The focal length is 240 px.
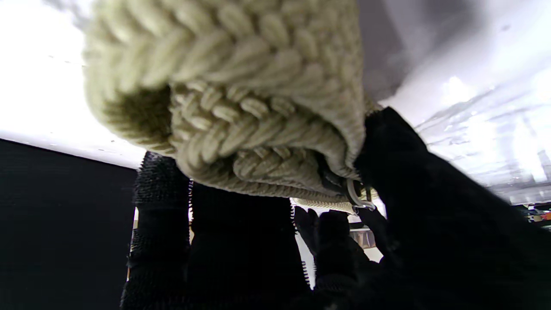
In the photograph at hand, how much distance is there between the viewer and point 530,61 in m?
0.084

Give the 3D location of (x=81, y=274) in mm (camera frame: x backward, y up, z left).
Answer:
(-133, -66, 108)

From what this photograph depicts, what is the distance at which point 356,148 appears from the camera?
69 millimetres

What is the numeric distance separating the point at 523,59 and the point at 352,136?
7.6cm

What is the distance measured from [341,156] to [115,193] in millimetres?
154

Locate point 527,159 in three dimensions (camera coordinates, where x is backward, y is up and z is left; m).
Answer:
(-0.210, -0.001, -0.235)

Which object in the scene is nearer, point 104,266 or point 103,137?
point 103,137

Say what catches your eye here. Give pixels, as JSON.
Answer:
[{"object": "metal ring buckle", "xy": [357, 198]}]

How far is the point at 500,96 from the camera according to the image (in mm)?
106

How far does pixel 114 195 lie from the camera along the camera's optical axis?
0.157 m

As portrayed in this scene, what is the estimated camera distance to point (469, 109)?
0.115 meters

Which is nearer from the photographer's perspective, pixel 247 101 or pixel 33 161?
pixel 247 101

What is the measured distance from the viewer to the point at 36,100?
0.090 m

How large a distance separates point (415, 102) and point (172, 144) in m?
0.105

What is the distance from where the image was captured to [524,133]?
0.149 m

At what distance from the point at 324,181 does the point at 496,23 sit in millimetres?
70

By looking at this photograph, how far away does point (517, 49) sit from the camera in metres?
0.078

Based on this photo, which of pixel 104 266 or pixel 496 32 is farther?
pixel 104 266
